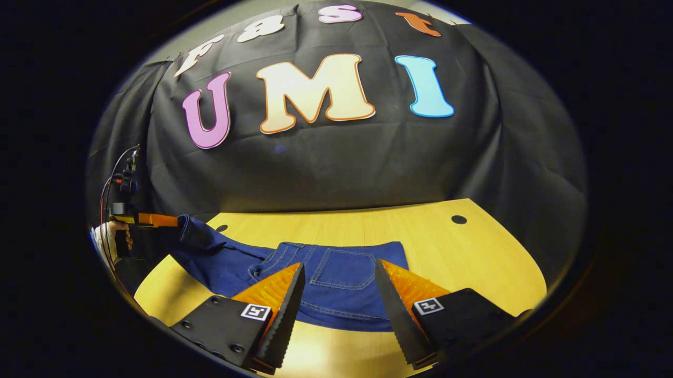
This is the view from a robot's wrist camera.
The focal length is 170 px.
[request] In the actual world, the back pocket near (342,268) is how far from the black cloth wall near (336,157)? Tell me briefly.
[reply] I'd say 38.4 cm.
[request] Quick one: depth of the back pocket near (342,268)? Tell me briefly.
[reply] Maybe 32.2 cm.
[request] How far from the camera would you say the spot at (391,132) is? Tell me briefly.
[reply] The spot at (391,132) sits about 49.4 cm away.
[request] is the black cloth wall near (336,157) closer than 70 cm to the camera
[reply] Yes.
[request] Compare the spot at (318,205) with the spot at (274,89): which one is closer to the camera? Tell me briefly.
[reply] The spot at (274,89) is nearer the lens.
